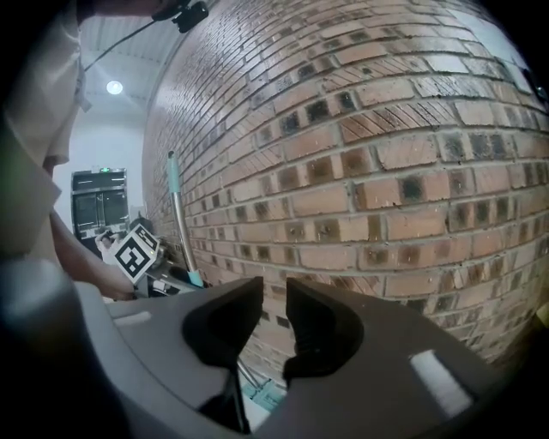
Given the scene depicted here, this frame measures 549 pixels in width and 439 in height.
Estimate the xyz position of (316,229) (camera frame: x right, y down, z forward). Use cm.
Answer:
(8.5, 2.9, 25.8)

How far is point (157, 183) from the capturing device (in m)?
1.12

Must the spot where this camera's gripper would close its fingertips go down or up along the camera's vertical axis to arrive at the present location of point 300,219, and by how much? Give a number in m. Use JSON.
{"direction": "up", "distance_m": 0.045}

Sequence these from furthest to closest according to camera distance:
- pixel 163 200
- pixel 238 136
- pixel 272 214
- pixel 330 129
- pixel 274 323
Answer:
1. pixel 163 200
2. pixel 274 323
3. pixel 238 136
4. pixel 272 214
5. pixel 330 129

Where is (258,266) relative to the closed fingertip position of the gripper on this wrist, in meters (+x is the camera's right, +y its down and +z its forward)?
(-0.041, 0.100, 0.262)

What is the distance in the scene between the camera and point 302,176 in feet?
0.85

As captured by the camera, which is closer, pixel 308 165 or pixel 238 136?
pixel 308 165

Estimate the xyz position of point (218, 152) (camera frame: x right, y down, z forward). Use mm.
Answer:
(-198, -222, 407)

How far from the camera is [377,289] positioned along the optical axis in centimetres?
19.7

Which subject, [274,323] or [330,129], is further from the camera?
[274,323]

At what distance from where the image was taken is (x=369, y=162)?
18.5 cm

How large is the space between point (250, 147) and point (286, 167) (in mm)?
131

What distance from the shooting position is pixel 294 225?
0.934ft

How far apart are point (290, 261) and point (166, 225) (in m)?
1.26

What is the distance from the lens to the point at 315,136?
0.23 metres

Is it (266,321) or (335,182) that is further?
(266,321)

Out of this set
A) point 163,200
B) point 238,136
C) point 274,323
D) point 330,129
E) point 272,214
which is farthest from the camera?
point 163,200

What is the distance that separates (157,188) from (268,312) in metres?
1.62

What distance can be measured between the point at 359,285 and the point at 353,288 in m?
0.01

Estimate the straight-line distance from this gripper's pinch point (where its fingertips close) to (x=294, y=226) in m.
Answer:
0.19

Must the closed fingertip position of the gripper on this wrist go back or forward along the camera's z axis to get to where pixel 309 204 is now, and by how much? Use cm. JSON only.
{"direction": "forward", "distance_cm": 15.3}

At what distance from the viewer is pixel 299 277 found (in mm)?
295

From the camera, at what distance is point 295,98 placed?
232mm

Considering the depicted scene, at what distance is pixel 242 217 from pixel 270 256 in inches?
5.58

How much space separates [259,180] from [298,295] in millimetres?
286

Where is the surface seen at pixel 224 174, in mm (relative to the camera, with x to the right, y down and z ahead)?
(-166, -134, 400)

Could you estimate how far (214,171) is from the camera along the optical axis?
43.2 cm
